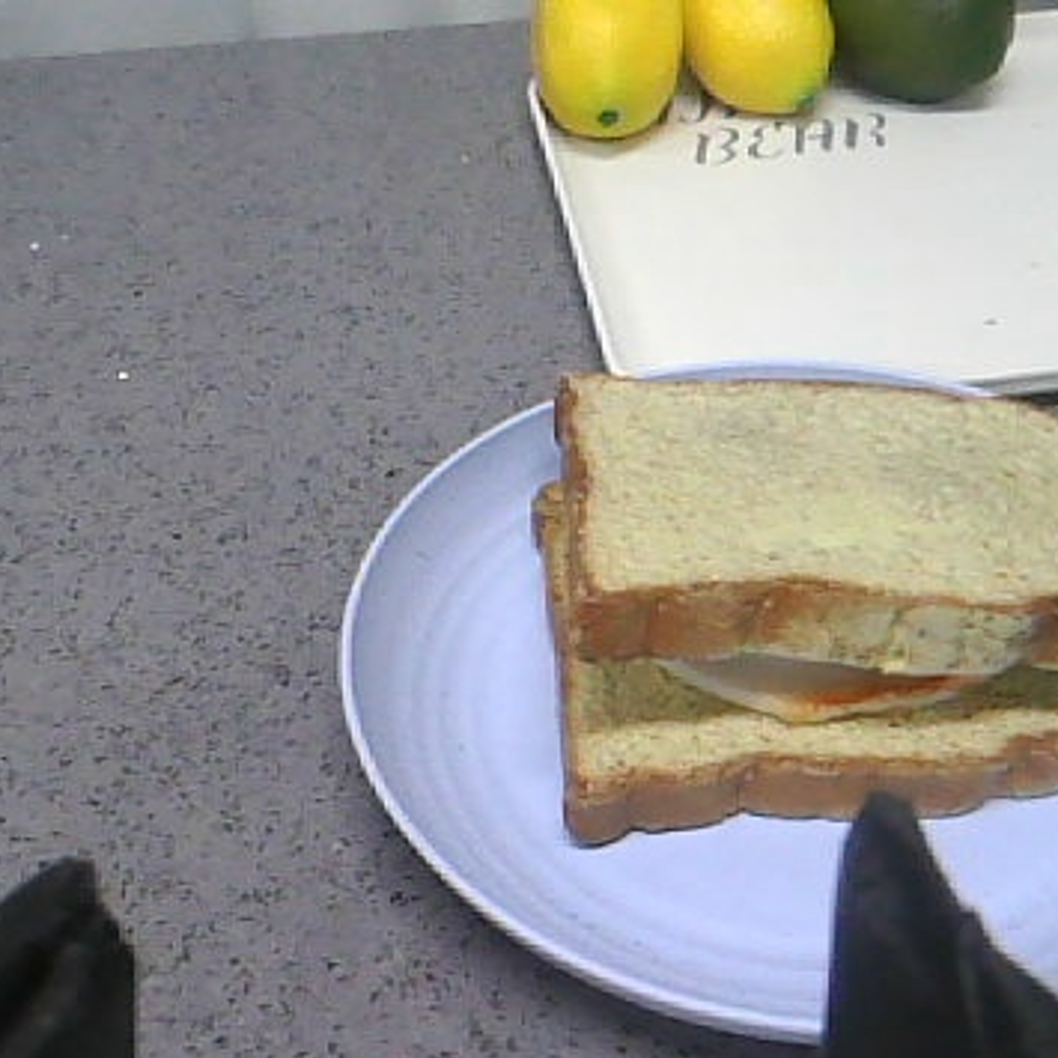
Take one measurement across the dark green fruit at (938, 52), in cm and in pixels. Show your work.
Real size ≈ 6.5 cm
Edge pixels: (838, 52), (1005, 52)
Size in the image = 1005 - 838 = 167 px
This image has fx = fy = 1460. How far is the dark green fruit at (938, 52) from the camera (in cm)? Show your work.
Distance from the camera = focal length * real size / size in the image = 1460 * 6.5 / 167 = 56.8 cm
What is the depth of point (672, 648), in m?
0.32
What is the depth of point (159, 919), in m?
0.34
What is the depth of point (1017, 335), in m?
0.49
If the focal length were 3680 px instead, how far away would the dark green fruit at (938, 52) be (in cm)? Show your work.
Distance from the camera = focal length * real size / size in the image = 3680 * 6.5 / 167 = 143.2 cm
